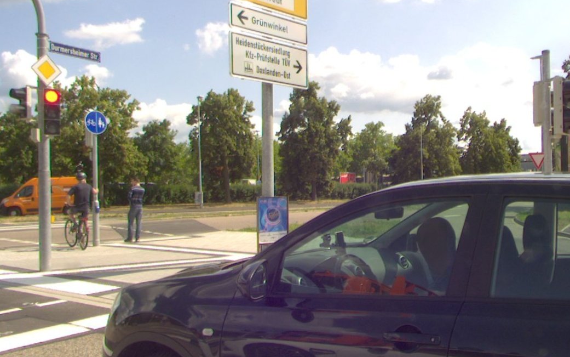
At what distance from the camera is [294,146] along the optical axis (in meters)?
52.4

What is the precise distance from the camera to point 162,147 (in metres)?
49.5

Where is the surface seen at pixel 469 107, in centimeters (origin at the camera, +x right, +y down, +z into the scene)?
(2574, -948, 7266)

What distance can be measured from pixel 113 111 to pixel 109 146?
2.62 m

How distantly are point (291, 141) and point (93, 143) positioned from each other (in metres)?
19.3

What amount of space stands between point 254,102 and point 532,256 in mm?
46707

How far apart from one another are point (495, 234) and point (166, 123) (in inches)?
1984

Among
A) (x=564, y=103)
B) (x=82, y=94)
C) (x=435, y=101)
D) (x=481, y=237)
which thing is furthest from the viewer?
(x=435, y=101)

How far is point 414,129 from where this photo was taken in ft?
219

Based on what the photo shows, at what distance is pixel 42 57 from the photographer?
1032cm

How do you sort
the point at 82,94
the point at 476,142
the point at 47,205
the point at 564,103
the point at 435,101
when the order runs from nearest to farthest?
the point at 564,103, the point at 47,205, the point at 82,94, the point at 435,101, the point at 476,142

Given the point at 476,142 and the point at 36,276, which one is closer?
the point at 36,276

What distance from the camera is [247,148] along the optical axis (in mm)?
47041

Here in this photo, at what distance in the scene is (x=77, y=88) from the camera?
139ft

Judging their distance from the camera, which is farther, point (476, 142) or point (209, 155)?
point (476, 142)

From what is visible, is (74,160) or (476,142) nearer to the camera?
(74,160)

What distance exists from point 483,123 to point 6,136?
193ft

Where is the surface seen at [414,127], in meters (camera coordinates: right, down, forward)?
(16.25, -6.10, 65.84)

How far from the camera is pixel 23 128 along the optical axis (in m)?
53.4

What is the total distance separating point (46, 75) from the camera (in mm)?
10351

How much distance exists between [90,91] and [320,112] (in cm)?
2051

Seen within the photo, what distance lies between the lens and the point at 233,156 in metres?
47.9

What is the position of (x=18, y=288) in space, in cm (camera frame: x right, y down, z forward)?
(-407, 163, 876)
